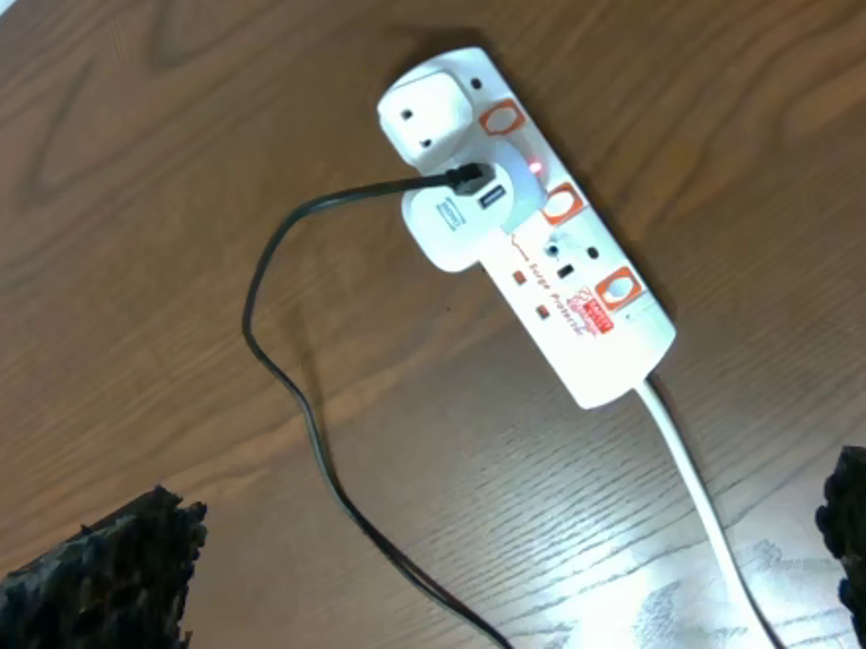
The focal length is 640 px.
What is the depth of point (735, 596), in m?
0.364
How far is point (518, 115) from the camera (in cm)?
33.9
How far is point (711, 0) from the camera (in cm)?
33.6
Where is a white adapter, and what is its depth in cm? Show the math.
Pixel: (524, 227)
Edge pixels: (403, 77), (623, 394)
Size in pixels = √((623 - 403)² + (394 - 77)²) = 386 px
Real size ≈ 20.6 cm
Distance = focal length × real size / size in pixels = 640 × 20.6 / 386 = 34.2 cm
